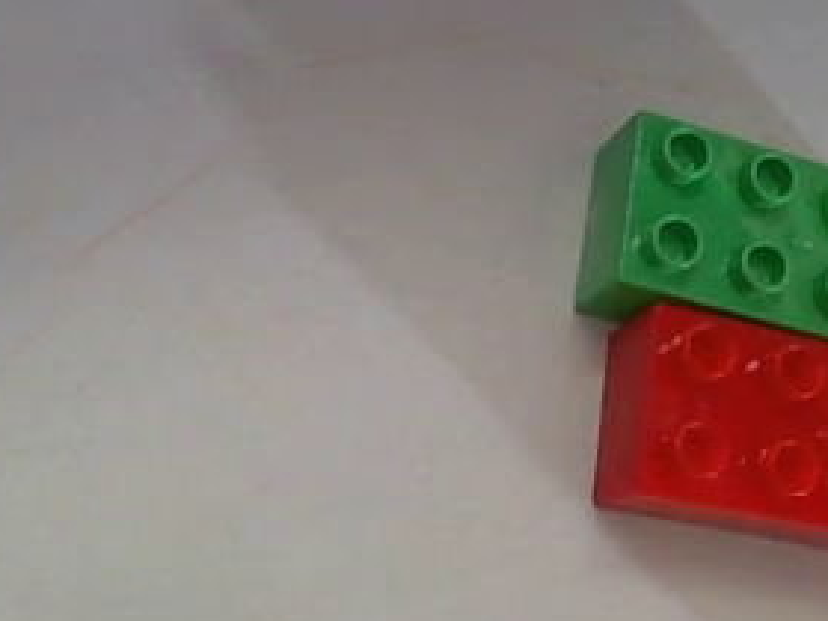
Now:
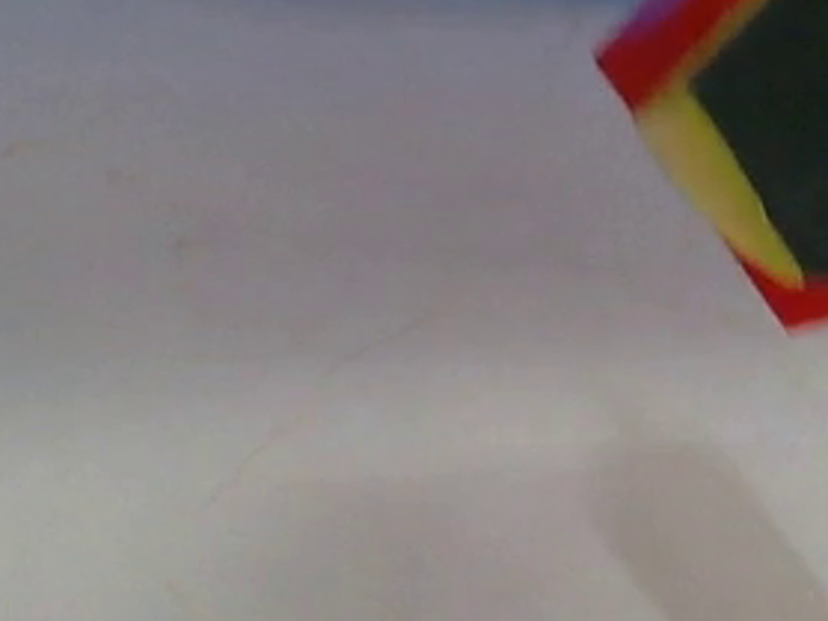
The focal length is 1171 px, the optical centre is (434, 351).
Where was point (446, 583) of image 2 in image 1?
[277, 553]
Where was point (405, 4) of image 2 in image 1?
out of view
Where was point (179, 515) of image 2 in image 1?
out of view
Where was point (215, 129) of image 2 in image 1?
out of view
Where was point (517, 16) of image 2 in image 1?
out of view
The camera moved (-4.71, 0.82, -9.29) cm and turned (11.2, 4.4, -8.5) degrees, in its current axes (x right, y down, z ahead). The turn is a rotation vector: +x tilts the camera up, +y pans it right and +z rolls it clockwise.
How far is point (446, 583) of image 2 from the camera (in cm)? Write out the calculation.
Same point in image 1: (277, 553)
Lens distortion: small
With the camera's turn undone = (277, 553) rotated by (-11.2, -4.4, 8.5) degrees = (125, 769)
Disparity in x = 125 - 446 = -321 px
Pixels from centre = 125 - 434 = -309 px
Depth = (focal length × move right - pixels from centre × move ahead) / disparity = (1171 × (-4.71) - (-309) × (-9.29)) / (-321) = (-5515.41 - 2870.61) / (-321) = -8386.02 / (-321) = 26.1 cm
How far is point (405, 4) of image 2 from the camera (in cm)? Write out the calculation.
Same point in image 1: out of view, so can't triangulate
Estimated depth ≈ 31.8 cm
